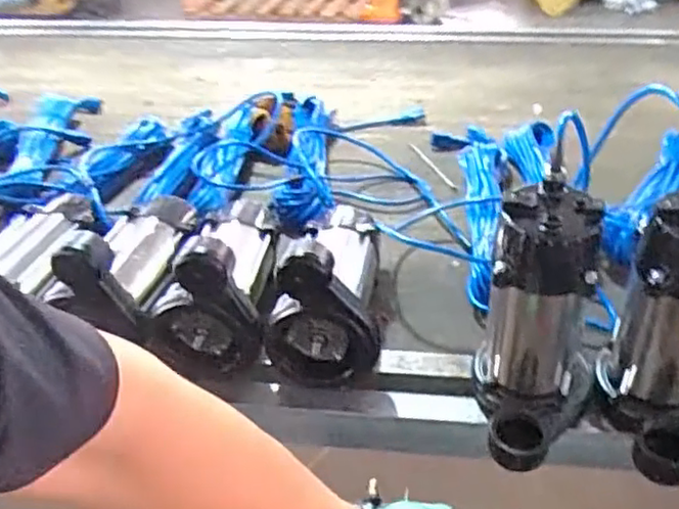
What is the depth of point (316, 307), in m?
0.72
